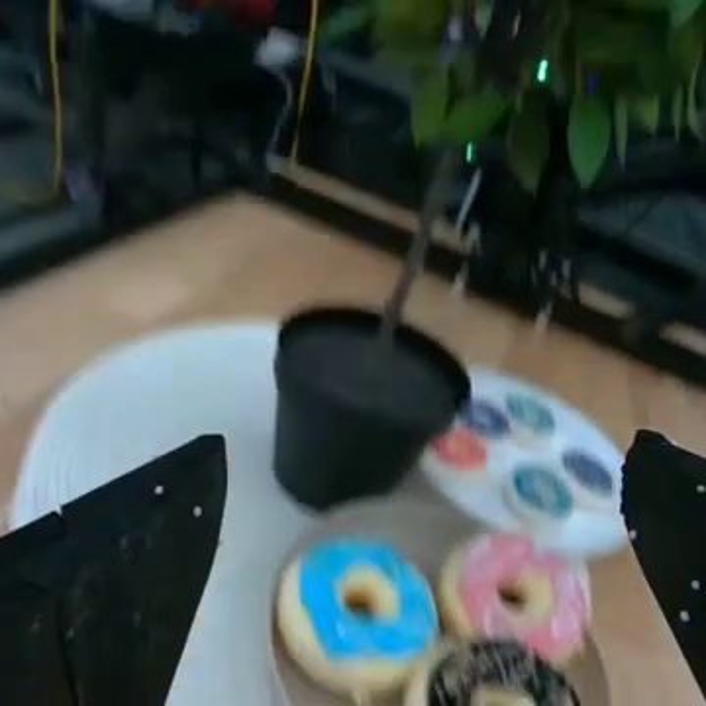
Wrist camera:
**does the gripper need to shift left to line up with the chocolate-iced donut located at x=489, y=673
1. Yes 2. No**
2.

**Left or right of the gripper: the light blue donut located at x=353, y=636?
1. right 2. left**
2.

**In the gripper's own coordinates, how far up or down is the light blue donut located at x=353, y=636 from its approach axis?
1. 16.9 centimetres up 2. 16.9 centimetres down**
2.

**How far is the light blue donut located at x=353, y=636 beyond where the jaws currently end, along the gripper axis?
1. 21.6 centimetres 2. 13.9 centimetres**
2.

